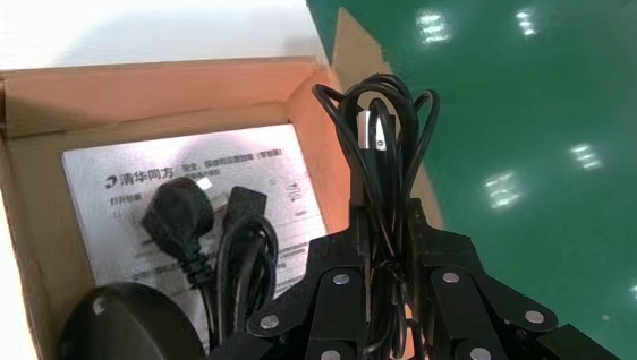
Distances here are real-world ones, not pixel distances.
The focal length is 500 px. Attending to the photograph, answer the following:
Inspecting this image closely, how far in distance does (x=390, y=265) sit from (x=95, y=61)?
193mm

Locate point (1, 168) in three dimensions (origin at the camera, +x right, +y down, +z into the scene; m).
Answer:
(-0.119, -0.004, 0.195)

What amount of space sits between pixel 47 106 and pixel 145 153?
48mm

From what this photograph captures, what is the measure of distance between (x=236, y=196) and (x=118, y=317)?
0.085m

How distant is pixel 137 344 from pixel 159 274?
0.064 meters

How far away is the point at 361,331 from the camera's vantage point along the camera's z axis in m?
0.094

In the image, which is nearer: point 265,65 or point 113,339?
point 113,339

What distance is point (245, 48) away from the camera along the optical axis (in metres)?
0.307

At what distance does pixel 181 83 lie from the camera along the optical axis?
23.7 centimetres

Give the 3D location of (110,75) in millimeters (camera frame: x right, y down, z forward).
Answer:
(-85, -42, 211)

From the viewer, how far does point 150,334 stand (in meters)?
0.172

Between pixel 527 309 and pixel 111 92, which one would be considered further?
pixel 111 92

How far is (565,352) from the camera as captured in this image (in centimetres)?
8.6

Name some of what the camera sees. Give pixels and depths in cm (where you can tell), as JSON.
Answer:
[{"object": "box", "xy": [15, 160], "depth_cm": 22.0}, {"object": "printed leaflet", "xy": [168, 176]}, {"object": "power cable", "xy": [179, 217]}]

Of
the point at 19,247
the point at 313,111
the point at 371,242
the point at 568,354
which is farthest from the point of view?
the point at 313,111

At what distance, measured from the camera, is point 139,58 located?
0.270m

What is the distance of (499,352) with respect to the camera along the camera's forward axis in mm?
84

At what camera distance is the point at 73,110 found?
0.731 feet
